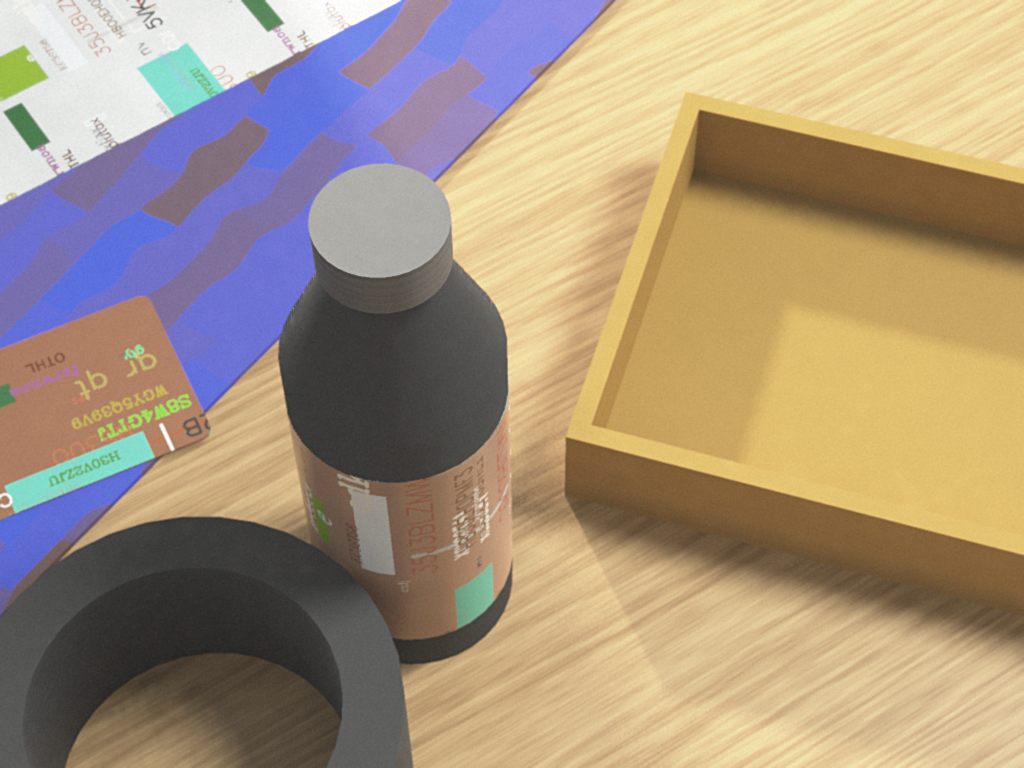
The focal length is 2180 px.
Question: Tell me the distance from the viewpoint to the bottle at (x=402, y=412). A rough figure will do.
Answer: 48 cm

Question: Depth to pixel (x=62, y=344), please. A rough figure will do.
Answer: 63 cm

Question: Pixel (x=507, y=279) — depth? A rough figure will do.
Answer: 65 cm

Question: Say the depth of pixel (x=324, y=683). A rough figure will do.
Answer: 56 cm

